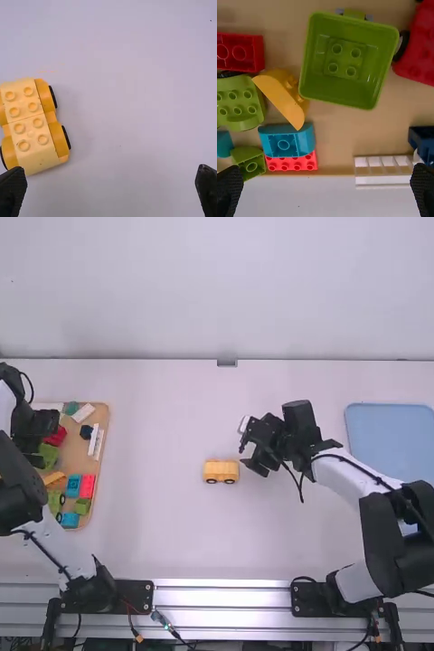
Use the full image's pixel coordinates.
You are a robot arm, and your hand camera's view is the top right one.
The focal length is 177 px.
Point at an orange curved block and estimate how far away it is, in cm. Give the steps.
Location: (284, 96)
Endpoints: (266, 71), (305, 115)
Span in the image = √((305 - 266)² + (115 - 71)²) = 59 px
Physical span ≈ 5.4 cm
Depth = focal length · physical span / span in the image = 177 · 5.4 / 59 = 16.2 cm
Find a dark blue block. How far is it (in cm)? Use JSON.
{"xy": [431, 144], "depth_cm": 17.1}
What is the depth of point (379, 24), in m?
0.12
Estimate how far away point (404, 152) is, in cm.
21.5
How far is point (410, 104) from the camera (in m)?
0.19
